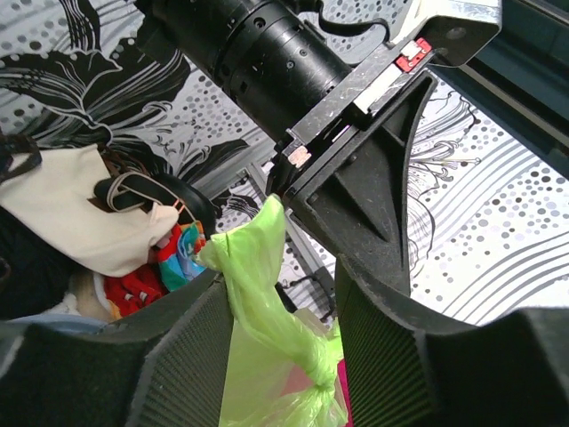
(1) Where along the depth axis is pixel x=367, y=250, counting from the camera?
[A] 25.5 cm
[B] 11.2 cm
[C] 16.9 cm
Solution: [C]
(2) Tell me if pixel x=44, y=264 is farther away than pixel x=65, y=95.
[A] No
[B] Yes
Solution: [A]
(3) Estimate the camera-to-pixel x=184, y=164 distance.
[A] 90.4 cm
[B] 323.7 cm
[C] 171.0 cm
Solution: [A]
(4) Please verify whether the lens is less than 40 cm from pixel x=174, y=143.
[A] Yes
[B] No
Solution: [B]
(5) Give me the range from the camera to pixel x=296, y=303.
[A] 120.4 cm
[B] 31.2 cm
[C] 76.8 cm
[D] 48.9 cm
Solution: [C]
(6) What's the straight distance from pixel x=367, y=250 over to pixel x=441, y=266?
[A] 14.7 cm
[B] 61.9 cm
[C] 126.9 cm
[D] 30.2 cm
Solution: [B]
